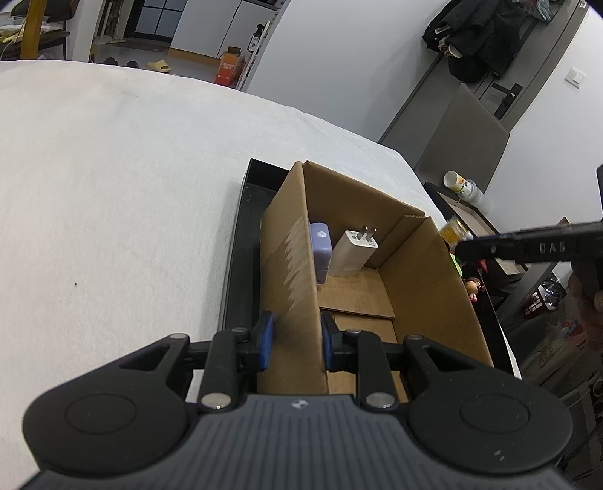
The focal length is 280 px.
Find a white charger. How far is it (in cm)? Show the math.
Position in the image: (354, 247)
Edges: (334, 276), (369, 229)
Size in pixels = √((369 - 334)² + (276 - 229)²) = 59 px
Physical size ≈ 6.0 cm
Depth = focal length · physical size / size in pixels = 280 · 6.0 / 59 = 28.5 cm
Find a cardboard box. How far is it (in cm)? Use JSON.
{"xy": [409, 288], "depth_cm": 27.4}
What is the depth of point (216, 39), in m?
1.959
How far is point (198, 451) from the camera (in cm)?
4.1
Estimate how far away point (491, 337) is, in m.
0.364
